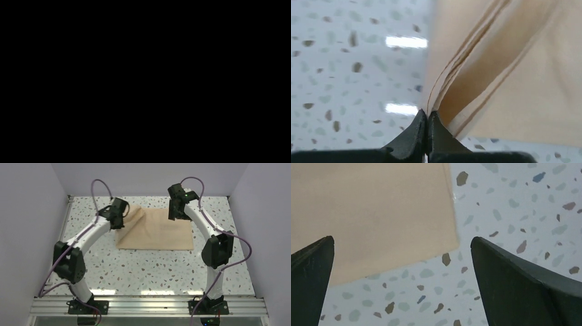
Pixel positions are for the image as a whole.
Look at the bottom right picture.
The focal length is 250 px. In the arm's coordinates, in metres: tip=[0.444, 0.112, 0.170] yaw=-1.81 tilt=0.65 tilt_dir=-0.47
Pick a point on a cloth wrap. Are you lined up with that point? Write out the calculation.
Cloth wrap: at (324, 166)
Spot straight below the gripper: (381, 197)
Error right in the image ≈ -0.063 m
Error up in the image ≈ 0.038 m
Image right, in the arm's axes = (cos(yaw), sin(yaw)) = (cos(-1.81), sin(-1.81)) = (-0.237, -0.972)
Image up, in the arm's axes = (-sin(yaw), cos(yaw)) = (0.972, -0.237)
Move = error right × image right + error up × image up = -0.063 × (-0.237, -0.972) + 0.038 × (0.972, -0.237) = (0.052, 0.052) m
New position = tip + move = (0.444, 0.112) + (0.052, 0.052) = (0.496, 0.164) m
Distance to move = √(0.052² + 0.052²) = 0.074 m
Lined up (within 0.02 m)? 0.074 ≥ 0.02, so no
